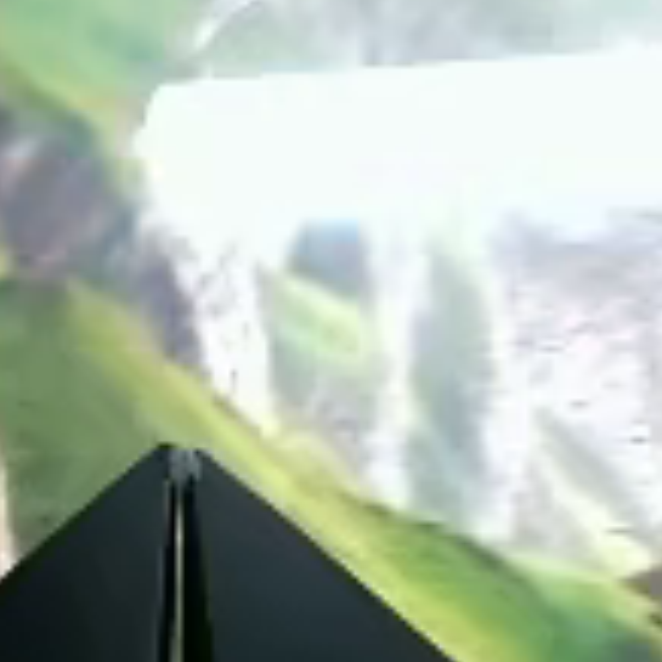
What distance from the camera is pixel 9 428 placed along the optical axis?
47.0 centimetres

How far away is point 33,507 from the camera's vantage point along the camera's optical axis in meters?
0.463

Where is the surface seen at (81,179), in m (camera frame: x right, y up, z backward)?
(-0.089, 0.055, -0.494)

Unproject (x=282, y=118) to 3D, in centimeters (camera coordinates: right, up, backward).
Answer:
(-1.7, 7.6, -50.0)

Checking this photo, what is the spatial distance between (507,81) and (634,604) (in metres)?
0.184

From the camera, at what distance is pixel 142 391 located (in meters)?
0.474

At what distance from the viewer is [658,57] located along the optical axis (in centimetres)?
50.5

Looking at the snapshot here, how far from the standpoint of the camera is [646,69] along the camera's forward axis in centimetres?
50.4

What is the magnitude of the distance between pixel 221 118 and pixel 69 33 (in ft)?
0.220

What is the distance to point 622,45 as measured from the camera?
1.660 ft

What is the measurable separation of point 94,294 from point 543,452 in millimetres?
162

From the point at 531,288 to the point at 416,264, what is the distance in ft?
0.130

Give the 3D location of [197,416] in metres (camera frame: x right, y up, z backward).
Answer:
(-0.045, -0.029, -0.472)

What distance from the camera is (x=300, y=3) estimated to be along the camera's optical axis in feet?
1.676

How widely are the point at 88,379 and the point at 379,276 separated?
0.107m

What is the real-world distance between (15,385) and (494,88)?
0.653 feet

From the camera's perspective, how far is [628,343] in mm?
479

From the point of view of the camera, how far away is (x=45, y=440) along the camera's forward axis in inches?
18.48
